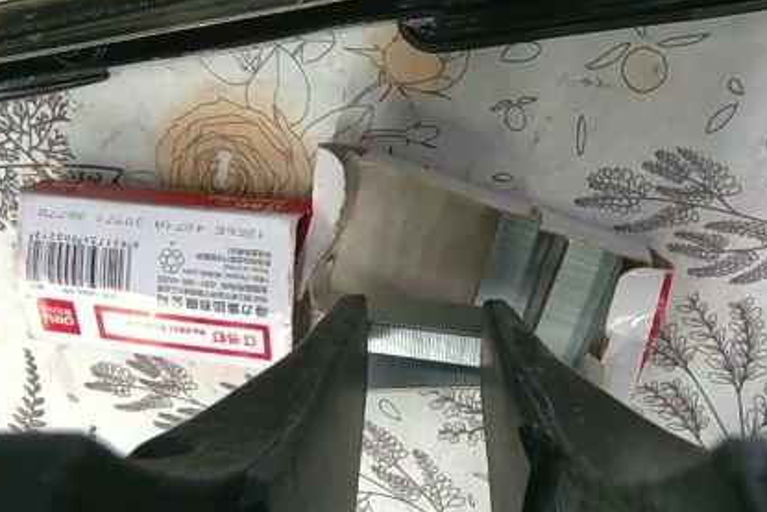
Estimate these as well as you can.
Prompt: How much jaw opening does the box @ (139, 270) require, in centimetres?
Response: Looks like 3.8 centimetres.

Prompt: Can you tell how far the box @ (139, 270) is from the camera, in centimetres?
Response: It's 16.4 centimetres away.

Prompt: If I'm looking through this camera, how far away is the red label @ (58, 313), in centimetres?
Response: It's roughly 17.1 centimetres from the lens.

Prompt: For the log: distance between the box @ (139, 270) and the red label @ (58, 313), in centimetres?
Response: 2.6 centimetres

